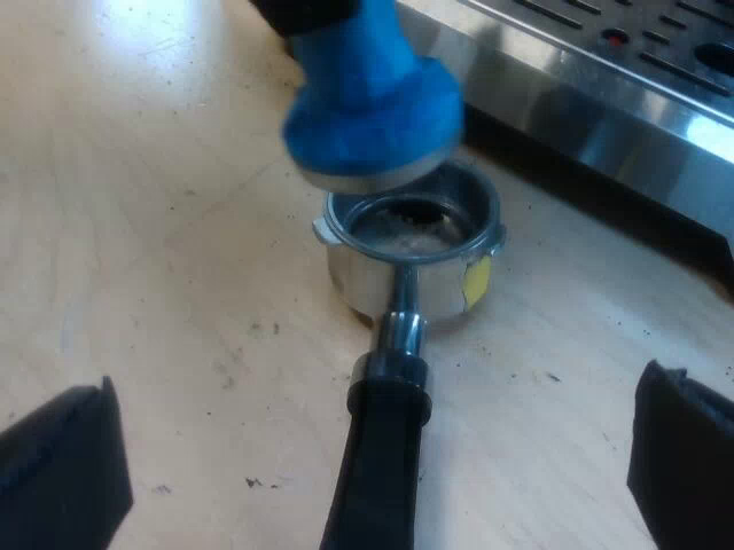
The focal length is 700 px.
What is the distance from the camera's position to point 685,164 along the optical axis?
0.816 feet

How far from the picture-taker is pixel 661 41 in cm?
27.7

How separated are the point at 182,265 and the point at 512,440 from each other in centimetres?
13.5

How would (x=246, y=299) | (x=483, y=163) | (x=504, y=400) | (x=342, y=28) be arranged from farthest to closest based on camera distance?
(x=483, y=163)
(x=246, y=299)
(x=504, y=400)
(x=342, y=28)

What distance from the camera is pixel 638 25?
0.281 metres

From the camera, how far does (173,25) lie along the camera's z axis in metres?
0.363

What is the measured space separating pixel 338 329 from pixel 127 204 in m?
0.104

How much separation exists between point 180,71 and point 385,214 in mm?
147

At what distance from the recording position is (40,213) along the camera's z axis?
0.908 feet

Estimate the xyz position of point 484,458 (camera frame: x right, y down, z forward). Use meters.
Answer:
(0.034, 0.054, 0.220)

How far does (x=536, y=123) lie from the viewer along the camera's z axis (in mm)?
279

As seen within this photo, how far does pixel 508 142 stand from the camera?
0.298 m

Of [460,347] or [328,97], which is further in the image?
[460,347]

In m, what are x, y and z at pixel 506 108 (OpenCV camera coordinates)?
(0.052, -0.072, 0.284)

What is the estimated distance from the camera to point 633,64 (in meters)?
0.263

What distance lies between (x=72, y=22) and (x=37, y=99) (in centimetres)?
6.4

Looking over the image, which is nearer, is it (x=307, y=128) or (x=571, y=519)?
(x=307, y=128)

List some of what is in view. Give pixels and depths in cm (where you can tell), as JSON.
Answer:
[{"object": "blue tamper", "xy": [374, 103], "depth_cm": 17.6}, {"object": "metal holder", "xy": [413, 246]}, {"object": "yellow tag", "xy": [476, 282], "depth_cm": 23.1}]
